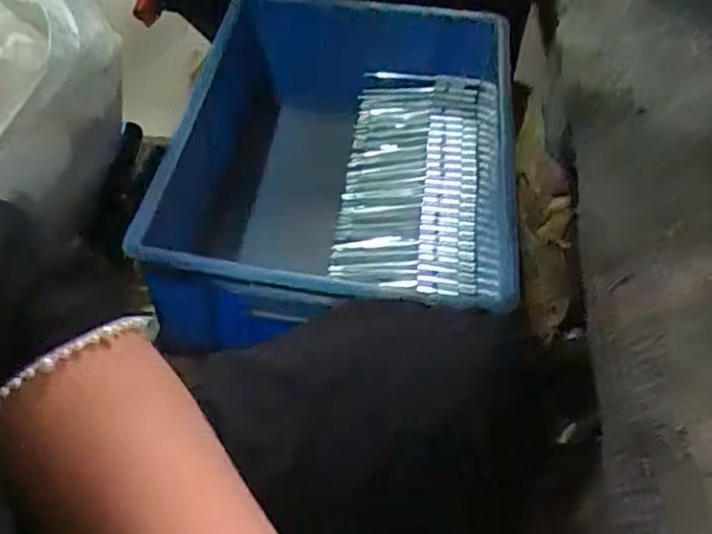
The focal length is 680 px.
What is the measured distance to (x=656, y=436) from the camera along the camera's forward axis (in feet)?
0.800

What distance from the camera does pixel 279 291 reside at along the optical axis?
1.642 ft

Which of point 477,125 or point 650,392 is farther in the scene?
point 477,125

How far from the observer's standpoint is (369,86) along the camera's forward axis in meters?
0.772

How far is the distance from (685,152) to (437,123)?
410 millimetres

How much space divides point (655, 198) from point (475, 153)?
1.242ft

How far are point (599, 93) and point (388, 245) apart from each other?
337 mm

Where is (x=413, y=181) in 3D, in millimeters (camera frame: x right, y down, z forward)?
(56, -83, 662)

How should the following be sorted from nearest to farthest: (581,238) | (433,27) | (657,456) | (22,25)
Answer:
(657,456) < (581,238) < (22,25) < (433,27)

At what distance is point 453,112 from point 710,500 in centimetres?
54.9

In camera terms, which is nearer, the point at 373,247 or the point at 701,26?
the point at 701,26

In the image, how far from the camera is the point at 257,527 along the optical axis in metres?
0.262

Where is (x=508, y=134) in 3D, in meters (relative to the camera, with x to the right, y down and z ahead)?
(0.129, -0.113, 0.582)

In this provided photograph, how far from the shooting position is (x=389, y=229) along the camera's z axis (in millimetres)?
639

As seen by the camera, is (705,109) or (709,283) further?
(705,109)

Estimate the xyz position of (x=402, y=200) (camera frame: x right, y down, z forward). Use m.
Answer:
(0.044, -0.064, 0.650)

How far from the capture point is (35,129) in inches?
20.68

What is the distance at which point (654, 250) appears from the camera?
287 millimetres

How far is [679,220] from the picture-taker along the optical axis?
0.952 feet

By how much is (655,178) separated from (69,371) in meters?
0.260

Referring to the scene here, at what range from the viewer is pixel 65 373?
266 mm

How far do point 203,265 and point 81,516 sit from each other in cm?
25.8

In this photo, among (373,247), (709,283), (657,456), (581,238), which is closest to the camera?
(657,456)
